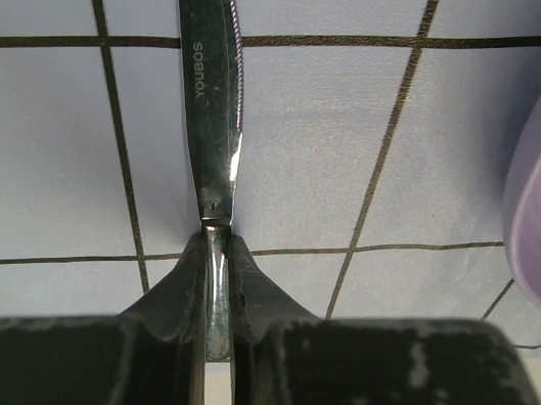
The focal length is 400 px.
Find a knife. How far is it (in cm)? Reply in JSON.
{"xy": [213, 64], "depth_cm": 10.4}
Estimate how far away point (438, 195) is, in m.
0.143
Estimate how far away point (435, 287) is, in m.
0.179
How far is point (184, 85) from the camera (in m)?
0.108
